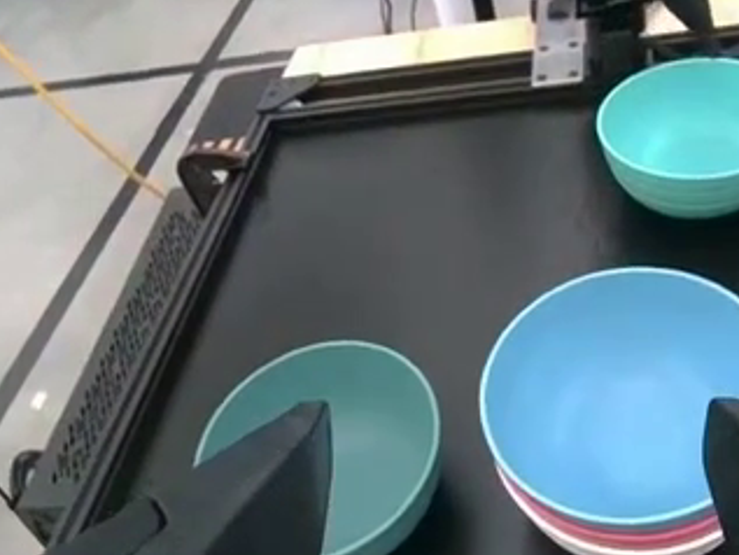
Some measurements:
Tell me how far it is between the spot at (x=553, y=57) and the spot at (x=362, y=371). Measure in millimetres.
~427 millimetres

How much distance separates the camera from the spot at (x=162, y=409) (millimetres)?
~595 millimetres

Between the spot at (x=674, y=413) and the spot at (x=593, y=528), what's closest to the camera?
The spot at (x=593, y=528)

Compute the depth of the spot at (x=425, y=539) in camera coordinates. Measure in millimetres.
~451 millimetres

Which one is closer up, the spot at (x=362, y=371) or the spot at (x=134, y=131)?
The spot at (x=362, y=371)

Between the spot at (x=162, y=409) and the spot at (x=425, y=539), what's the distance (millimetres)?
~247 millimetres

